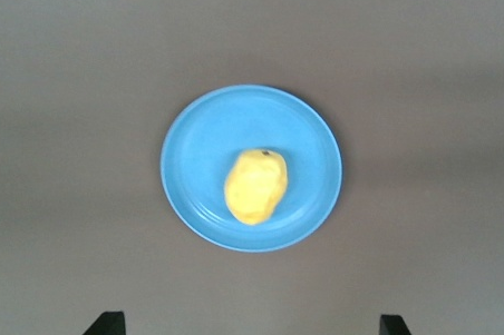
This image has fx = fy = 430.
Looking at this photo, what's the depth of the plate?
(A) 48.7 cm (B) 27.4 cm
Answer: (A)
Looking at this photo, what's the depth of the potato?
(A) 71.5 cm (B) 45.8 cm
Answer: (B)
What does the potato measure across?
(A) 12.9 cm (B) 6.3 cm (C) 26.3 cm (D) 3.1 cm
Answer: (B)
